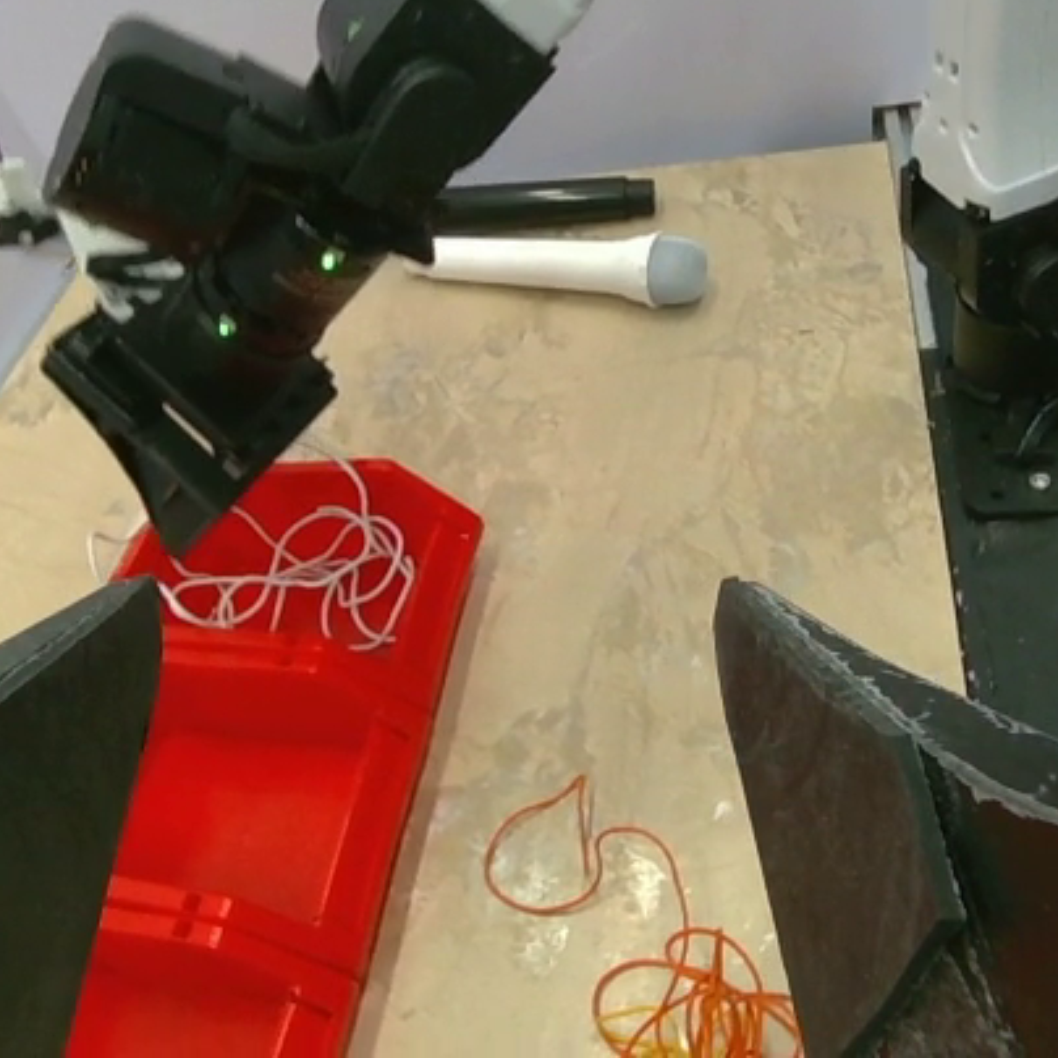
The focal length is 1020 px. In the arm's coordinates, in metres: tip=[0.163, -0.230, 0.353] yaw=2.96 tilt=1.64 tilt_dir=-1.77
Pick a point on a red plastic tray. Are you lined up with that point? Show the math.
Red plastic tray: pixel (284, 755)
Going straight down, the gripper lands: below the image
Gap right in the image ≈ -0.196 m
Gap up in the image ≈ 0.177 m
Image right, in the arm's axes = (cos(yaw), sin(yaw)) = (cos(2.96), sin(2.96)) = (-0.984, 0.181)
Image up, in the arm's axes = (-sin(yaw), cos(yaw)) = (-0.181, -0.984)
Move = gap right × image right + gap up × image up = -0.196 × (-0.984, 0.181) + 0.177 × (-0.181, -0.984) = (0.161, -0.210) m
Goal = tip + move = (0.163, -0.230) + (0.161, -0.210) = (0.324, -0.440) m
Distance to move = √(0.161² + (-0.210)²) = 0.265 m
Lined up (within 0.02 m)? 0.265 ≥ 0.02, so no
